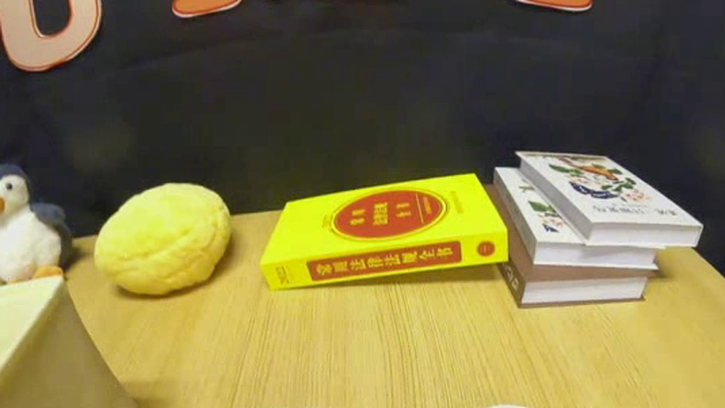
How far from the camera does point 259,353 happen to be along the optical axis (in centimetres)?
36.4

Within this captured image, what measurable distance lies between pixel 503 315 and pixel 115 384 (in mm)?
335

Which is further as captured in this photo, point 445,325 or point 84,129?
point 84,129

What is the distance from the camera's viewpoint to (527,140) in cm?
70.9

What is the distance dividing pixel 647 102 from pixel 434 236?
0.559 m

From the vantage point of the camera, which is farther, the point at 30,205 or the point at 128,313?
the point at 30,205

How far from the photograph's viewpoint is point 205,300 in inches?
17.93

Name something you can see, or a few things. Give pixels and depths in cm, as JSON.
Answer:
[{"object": "yellow lumpy ball", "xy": [163, 236], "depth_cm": 45.2}, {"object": "table", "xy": [664, 391], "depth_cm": 27.2}, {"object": "yellow book", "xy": [384, 229], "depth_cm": 47.3}, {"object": "plush penguin", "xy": [19, 224], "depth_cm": 50.3}]

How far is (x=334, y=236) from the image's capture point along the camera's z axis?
0.479 meters

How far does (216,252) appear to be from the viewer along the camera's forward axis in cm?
49.1

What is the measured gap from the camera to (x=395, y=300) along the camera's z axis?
42.8cm

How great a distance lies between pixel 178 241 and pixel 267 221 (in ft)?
0.663

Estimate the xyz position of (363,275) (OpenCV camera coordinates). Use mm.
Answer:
(2, 84, 451)

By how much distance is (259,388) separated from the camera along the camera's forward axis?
320 millimetres

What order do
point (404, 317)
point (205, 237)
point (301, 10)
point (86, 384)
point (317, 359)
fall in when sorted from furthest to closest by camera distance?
point (301, 10)
point (205, 237)
point (404, 317)
point (317, 359)
point (86, 384)

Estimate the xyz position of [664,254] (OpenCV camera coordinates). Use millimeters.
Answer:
(394, 42, 486)

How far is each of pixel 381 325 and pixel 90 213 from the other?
697mm

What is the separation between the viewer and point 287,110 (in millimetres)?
709
